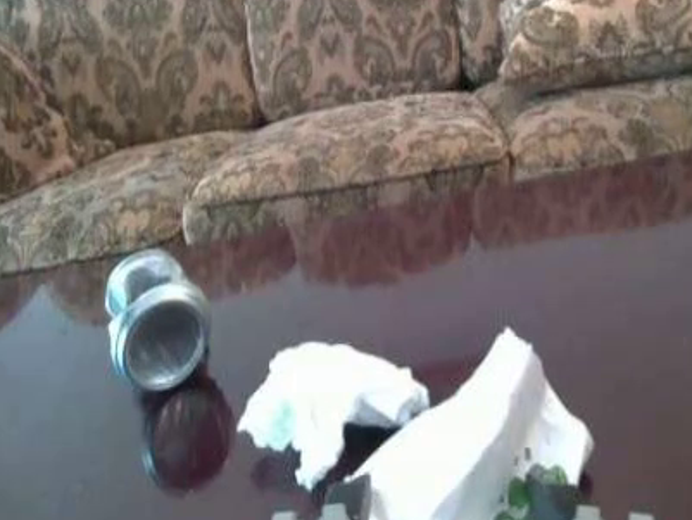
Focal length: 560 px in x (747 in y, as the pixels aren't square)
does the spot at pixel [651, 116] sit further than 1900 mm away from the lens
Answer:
No
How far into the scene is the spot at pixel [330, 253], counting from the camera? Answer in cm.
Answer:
51.3
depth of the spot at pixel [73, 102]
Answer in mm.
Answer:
1571
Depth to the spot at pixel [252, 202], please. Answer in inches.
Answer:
38.0
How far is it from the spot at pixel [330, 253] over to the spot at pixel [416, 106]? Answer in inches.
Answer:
30.6
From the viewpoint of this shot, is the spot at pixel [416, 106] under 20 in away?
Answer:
No
